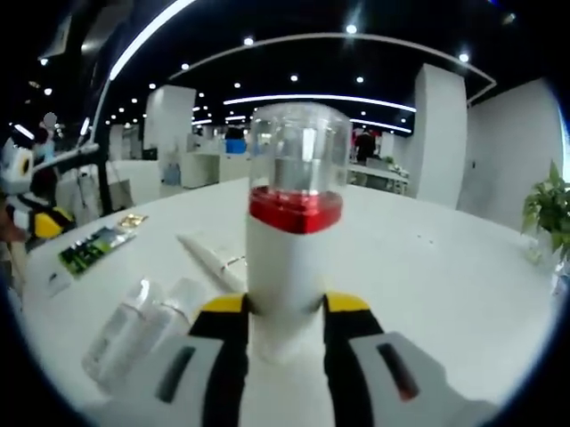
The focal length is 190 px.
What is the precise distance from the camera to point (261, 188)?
0.075 metres

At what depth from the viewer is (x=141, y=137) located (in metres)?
3.421

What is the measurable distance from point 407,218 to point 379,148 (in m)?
5.277

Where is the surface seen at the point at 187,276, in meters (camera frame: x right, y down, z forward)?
(-0.123, 0.080, 0.199)

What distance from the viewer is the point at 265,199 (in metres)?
0.073

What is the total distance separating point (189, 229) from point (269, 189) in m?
0.299

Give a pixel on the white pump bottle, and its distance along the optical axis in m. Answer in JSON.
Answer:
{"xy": [291, 259], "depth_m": 0.077}

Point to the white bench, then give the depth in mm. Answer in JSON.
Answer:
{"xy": [428, 294], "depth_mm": 181}

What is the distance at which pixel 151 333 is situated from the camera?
8.9cm

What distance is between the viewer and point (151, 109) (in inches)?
124.06

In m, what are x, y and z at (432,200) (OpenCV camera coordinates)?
(1.979, -0.156, 1.959)

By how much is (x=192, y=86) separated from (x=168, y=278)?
5449 millimetres

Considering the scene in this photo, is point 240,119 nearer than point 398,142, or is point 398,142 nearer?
point 398,142

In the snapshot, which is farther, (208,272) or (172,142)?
(172,142)

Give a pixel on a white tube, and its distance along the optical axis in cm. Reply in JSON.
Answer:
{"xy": [211, 260], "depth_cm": 19.9}

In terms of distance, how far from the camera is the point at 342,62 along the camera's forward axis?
2.517m

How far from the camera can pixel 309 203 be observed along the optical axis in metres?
0.071

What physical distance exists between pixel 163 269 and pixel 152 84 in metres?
5.411

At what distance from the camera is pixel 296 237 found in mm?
73

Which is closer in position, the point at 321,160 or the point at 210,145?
the point at 321,160
